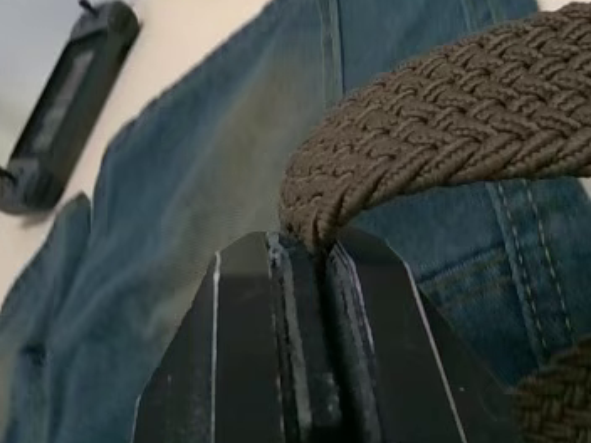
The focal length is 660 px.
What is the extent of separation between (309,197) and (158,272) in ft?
0.756

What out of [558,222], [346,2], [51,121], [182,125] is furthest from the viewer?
[51,121]

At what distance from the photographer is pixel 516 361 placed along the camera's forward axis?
0.145 m

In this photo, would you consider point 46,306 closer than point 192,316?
No

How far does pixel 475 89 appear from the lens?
0.080 meters

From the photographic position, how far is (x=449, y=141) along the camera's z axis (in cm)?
7.8

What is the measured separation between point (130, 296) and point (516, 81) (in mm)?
261

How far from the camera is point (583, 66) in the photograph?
0.077m

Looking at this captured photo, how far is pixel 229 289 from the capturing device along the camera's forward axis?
0.071 meters

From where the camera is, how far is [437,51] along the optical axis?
0.278 ft

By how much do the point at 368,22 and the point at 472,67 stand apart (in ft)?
0.623

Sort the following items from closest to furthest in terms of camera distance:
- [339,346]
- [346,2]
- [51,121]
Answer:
[339,346] → [346,2] → [51,121]

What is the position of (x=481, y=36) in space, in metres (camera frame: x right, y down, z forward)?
(0.023, -0.023, 0.084)

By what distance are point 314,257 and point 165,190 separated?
0.927 ft

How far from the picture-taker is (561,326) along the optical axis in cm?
14.0

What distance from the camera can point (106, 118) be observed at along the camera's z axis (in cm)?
55.3

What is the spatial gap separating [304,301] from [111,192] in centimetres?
36.4

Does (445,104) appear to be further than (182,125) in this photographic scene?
No

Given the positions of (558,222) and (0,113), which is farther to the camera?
(0,113)

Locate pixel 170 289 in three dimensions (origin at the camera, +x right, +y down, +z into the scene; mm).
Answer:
(-55, 30, 290)

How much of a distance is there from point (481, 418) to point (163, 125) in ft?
1.162

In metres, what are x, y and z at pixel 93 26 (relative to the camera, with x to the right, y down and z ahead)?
(-0.184, -0.178, 0.593)

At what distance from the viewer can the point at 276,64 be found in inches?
12.22
